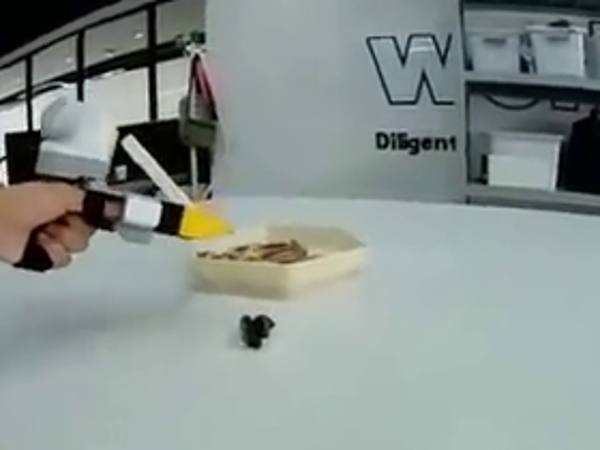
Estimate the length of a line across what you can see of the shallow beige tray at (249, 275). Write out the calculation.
Actual size ≈ 17.8 cm
Edge pixels: (193, 262), (363, 262)
Apparent size = 363 - 193 = 170 px
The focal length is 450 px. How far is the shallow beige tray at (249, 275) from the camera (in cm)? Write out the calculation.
Depth = focal length * actual size / apparent size = 450 * 17.8 / 170 = 47.1 cm
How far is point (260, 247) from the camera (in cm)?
56.0
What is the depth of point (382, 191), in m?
2.67
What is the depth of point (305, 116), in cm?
267.9
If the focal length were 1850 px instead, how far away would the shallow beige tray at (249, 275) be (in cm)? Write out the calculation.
Depth = focal length * actual size / apparent size = 1850 * 17.8 / 170 = 193.7 cm
